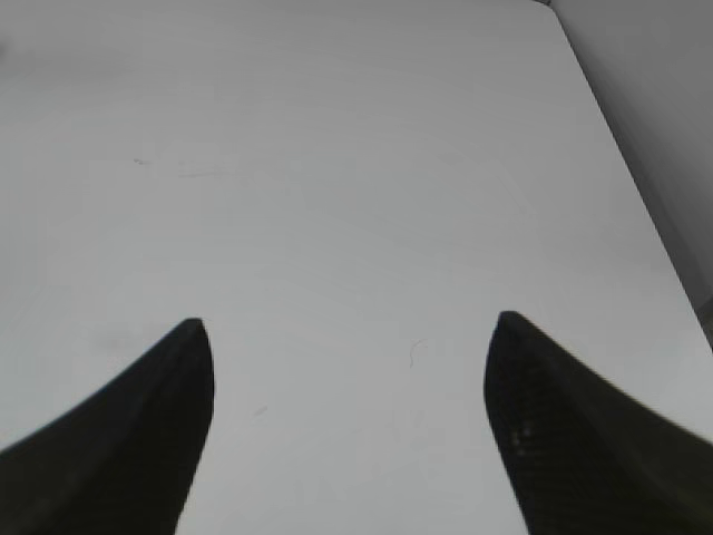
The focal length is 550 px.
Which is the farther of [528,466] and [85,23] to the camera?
[85,23]

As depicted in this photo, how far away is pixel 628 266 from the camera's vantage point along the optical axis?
1.320 ft

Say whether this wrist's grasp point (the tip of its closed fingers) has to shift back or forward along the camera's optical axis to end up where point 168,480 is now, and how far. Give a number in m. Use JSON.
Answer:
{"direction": "back", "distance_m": 0.027}

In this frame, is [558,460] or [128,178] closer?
[558,460]

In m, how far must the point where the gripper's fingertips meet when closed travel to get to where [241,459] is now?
0.214

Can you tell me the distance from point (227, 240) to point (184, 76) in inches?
8.01

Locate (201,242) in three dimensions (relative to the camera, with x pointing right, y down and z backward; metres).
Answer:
(-0.114, -0.004, -0.394)

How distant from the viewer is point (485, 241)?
41.0 cm

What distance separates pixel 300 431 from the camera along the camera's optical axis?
31.5cm

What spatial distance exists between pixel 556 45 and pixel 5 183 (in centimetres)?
52.8

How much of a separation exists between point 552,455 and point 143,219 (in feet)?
1.217

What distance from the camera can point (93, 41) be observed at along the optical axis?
1.762 ft

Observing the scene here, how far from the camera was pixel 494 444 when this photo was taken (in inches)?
12.48

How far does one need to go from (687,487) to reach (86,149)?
0.474 m

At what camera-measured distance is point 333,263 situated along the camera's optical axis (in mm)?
390

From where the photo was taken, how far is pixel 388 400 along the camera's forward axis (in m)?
0.329

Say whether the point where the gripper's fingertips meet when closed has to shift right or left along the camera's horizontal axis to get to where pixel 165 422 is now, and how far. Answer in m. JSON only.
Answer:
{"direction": "left", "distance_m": 0.031}

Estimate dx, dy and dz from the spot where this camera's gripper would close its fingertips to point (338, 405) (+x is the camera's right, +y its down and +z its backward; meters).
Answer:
(-0.011, 0.068, -0.204)

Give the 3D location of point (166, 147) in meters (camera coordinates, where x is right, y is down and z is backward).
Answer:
(-0.159, -0.082, -0.453)

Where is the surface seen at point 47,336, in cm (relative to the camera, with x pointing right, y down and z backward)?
(-19.3, 5.5, -34.2)

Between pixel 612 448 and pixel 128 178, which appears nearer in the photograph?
pixel 612 448

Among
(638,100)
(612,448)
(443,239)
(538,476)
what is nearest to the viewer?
(612,448)

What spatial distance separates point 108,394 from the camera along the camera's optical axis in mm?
86

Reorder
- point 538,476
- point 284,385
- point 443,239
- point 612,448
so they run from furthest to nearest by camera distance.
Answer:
1. point 443,239
2. point 284,385
3. point 538,476
4. point 612,448

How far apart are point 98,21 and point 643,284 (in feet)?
1.829

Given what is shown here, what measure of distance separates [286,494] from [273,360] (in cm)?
7.9

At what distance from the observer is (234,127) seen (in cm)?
47.3
